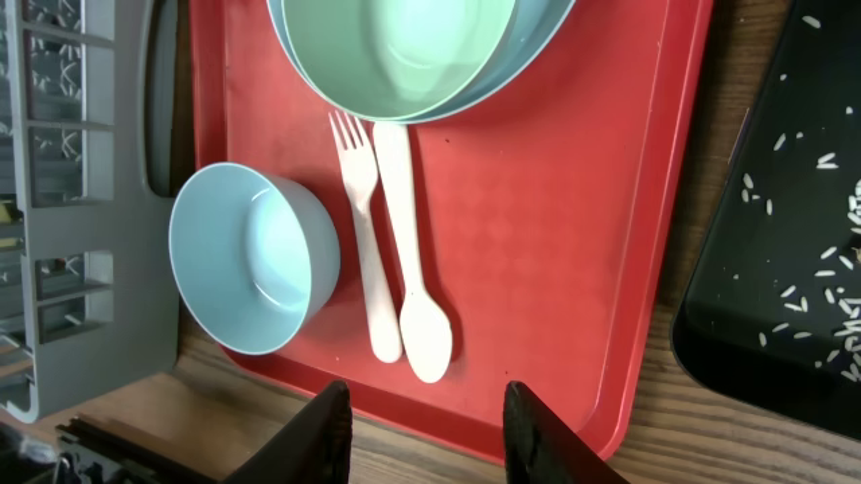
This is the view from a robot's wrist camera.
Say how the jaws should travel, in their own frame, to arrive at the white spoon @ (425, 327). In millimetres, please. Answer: Left 1 millimetre / down 84 millimetres / forward 144 millimetres
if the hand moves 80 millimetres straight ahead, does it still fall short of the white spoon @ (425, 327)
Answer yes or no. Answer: Yes
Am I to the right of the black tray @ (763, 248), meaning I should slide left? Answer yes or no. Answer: No
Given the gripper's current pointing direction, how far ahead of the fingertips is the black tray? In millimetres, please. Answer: 102 millimetres
